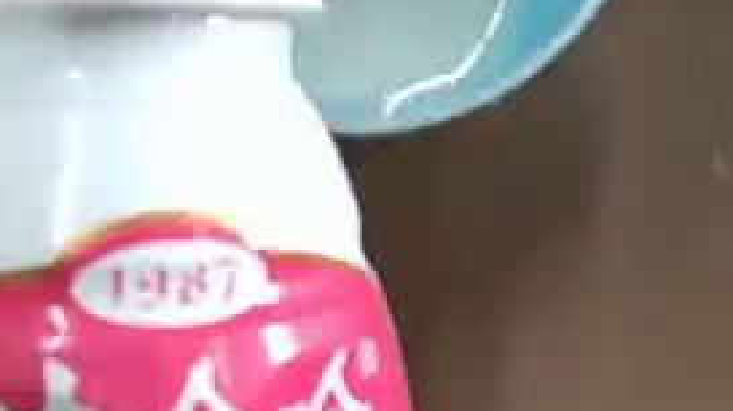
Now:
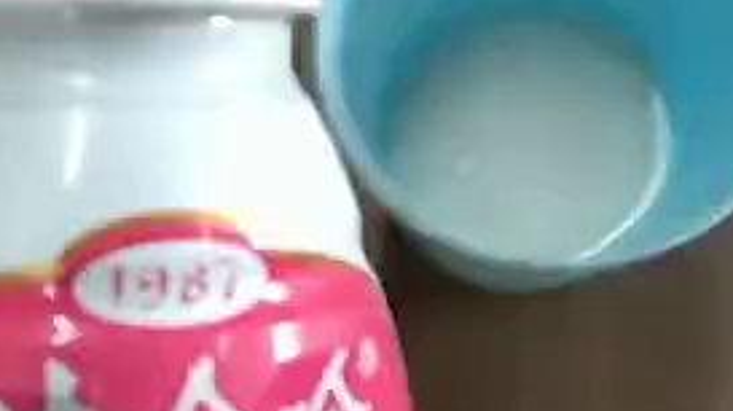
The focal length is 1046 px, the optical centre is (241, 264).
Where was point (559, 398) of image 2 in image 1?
[431, 233]
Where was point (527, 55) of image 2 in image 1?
out of view
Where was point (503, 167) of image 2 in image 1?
out of view
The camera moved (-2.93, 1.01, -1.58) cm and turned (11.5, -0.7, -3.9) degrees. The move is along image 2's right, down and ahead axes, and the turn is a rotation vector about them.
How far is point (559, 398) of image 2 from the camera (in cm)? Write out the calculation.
Same point in image 1: (431, 233)
Lens distortion: small
Without the rotation = (431, 233) rotated by (-11.5, 0.7, 3.9) degrees = (442, 459)
Shift in x = 442 - 559 = -117 px
Pixels from centre = 442 - 241 = 201 px
Depth = (focal length * move right - pixels from centre * move ahead) / shift = (1046 * (-2.93) - 201 * (-1.58)) / (-117) = (-3064.78 - (-317.58)) / (-117) = -2747.2 / (-117) = 23.5 cm
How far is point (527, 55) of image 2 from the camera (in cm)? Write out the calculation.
Same point in image 1: out of view, so can't triangulate
Depth ≈ 23.4 cm
